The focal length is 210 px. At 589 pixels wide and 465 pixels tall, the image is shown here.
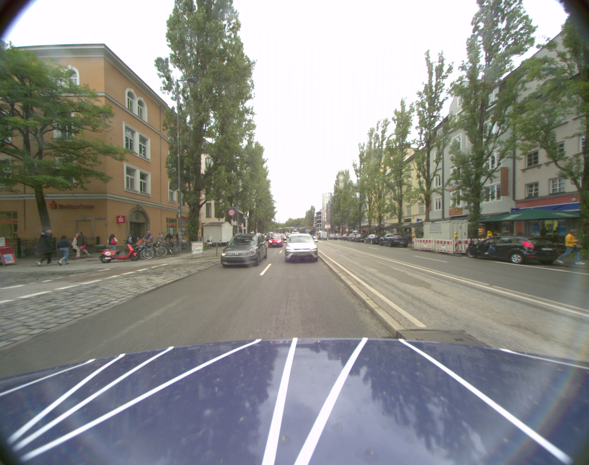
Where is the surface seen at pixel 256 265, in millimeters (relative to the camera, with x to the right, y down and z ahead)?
(-1827, 1410, 9667)

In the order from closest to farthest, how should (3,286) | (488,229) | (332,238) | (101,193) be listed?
(3,286) → (101,193) → (488,229) → (332,238)

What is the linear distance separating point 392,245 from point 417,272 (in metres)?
16.5

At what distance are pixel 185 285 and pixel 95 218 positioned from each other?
16.6 metres

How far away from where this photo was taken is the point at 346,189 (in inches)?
2532

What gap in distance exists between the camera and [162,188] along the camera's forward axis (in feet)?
80.3

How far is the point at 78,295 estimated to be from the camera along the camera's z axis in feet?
19.1

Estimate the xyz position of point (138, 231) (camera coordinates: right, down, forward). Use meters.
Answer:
(-16.45, -0.40, 21.59)

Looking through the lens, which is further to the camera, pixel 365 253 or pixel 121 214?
pixel 121 214

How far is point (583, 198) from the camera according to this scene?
38.3ft

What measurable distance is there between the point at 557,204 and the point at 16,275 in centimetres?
3625

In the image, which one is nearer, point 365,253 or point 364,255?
point 364,255

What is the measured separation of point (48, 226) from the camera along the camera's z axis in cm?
1467

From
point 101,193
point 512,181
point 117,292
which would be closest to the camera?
point 117,292

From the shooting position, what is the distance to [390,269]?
8756 millimetres

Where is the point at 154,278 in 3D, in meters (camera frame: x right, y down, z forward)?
(-5.50, 1.68, 8.03)

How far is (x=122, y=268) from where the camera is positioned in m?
10.4

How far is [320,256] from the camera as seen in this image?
13.7 meters

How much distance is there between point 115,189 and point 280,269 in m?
18.1

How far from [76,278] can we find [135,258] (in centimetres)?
399

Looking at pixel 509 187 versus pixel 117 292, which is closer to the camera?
pixel 117 292

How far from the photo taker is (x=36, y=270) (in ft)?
34.3

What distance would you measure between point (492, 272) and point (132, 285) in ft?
45.7
